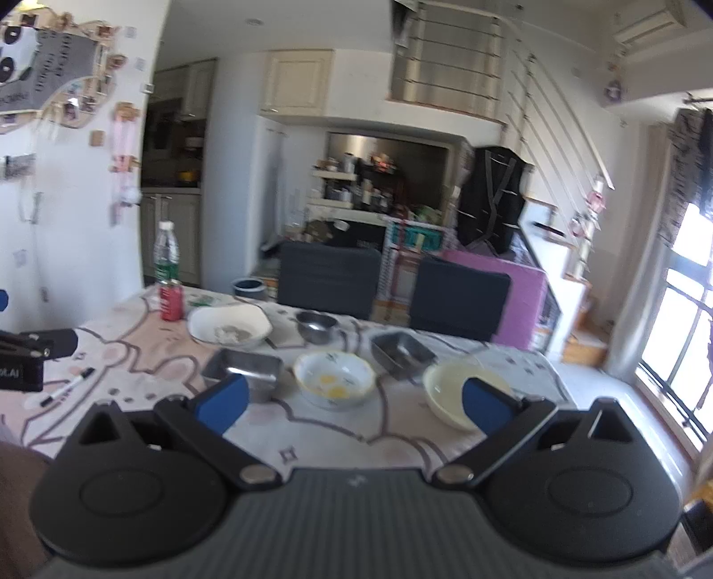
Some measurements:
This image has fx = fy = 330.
[INFO] range to point (x=394, y=224): 2.19 m
[INFO] camera range to point (x=257, y=53): 1.84 m
[INFO] point (x=94, y=273) range from camera: 1.05 m
